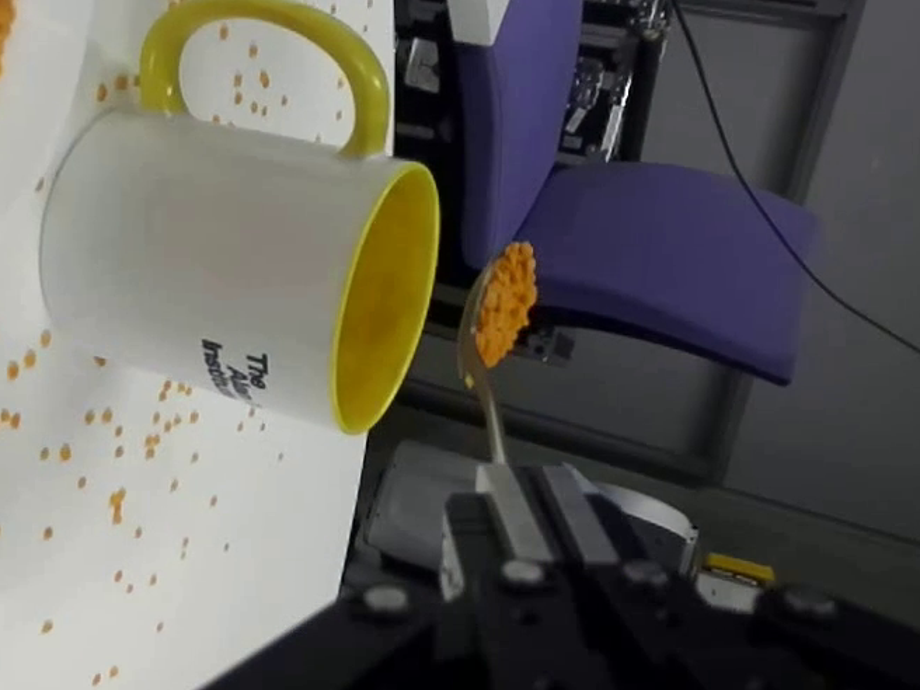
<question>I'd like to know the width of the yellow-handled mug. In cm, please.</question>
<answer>11.4 centimeters</answer>
